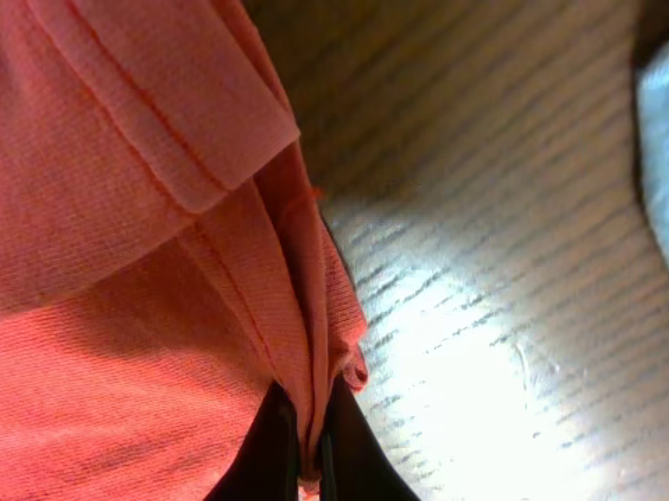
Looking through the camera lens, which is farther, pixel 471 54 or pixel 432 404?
pixel 432 404

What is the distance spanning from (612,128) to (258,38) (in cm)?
5.8

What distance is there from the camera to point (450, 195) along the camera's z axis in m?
0.079

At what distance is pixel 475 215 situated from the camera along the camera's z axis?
0.081 m

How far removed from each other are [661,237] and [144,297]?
3.66 inches

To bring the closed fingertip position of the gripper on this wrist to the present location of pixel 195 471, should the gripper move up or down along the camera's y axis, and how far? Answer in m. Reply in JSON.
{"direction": "down", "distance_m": 0.019}

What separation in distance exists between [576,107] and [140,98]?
0.069 m

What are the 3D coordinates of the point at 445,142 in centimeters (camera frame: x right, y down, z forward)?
(1.8, -1.8, 7.5)

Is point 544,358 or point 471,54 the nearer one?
point 471,54

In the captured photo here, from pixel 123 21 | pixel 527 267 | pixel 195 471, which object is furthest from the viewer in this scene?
pixel 195 471

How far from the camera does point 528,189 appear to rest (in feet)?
0.260

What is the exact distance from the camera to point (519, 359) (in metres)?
0.096

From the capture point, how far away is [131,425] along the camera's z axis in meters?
0.099

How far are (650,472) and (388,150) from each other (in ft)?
0.341

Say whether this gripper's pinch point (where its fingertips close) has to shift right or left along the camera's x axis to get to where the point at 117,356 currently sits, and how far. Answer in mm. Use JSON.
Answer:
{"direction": "left", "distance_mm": 37}

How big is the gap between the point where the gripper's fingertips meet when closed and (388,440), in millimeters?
23

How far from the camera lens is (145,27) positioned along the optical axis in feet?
0.213

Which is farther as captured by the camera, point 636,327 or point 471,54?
point 636,327

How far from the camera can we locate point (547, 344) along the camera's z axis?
9.4cm

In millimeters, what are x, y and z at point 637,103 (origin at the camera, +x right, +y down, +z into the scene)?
(48, -23, 74)

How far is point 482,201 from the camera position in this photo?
0.262ft

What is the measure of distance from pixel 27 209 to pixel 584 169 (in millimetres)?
96

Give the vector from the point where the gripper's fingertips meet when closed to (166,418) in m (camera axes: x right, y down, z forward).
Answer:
(-0.031, 0.003, 0.003)

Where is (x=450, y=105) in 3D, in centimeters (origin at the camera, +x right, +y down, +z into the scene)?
(1.8, -2.3, 7.2)

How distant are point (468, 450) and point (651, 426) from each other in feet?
0.134

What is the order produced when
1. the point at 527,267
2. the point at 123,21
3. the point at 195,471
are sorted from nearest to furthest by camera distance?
the point at 123,21, the point at 527,267, the point at 195,471

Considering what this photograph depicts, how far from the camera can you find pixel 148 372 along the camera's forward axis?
89 mm
